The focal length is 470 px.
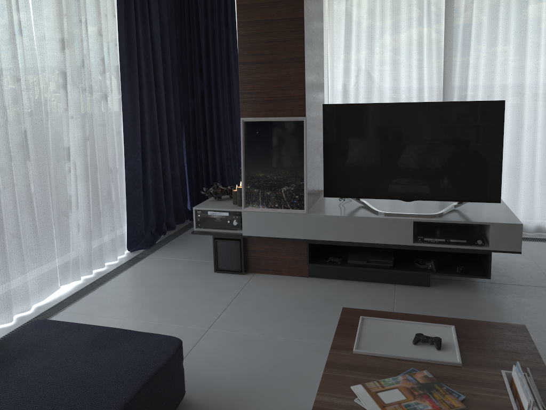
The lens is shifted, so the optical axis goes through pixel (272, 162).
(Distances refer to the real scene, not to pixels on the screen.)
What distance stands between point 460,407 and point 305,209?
199 cm

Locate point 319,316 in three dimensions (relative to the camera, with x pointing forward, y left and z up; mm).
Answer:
(2921, -289, -953)

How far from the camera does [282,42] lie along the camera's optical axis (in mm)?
3341

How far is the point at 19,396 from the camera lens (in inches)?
66.0

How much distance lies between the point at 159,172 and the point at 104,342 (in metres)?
2.63

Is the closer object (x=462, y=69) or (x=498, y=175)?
(x=498, y=175)

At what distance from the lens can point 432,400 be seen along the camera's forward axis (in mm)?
1559

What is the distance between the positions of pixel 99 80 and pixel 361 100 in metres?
2.50

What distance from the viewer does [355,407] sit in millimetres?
1558

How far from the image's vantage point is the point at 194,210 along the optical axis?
3730mm

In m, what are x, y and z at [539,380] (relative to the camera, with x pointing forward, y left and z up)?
(1.67, -0.94, -0.77)

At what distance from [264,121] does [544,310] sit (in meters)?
2.19

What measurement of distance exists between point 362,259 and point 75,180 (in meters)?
2.19

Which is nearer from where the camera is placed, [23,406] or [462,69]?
[23,406]

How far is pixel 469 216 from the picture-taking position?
3.24 m

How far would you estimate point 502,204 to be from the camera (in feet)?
11.7

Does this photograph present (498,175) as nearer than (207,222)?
Yes

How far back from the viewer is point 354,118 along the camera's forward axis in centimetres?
343

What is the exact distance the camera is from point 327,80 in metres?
4.78

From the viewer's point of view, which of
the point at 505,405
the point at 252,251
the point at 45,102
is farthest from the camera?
the point at 252,251

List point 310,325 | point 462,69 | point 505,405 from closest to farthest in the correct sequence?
point 505,405 → point 310,325 → point 462,69

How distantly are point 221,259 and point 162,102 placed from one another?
70.6 inches

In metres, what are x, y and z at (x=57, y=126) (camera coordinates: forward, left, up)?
(3.34, 1.53, 0.26)
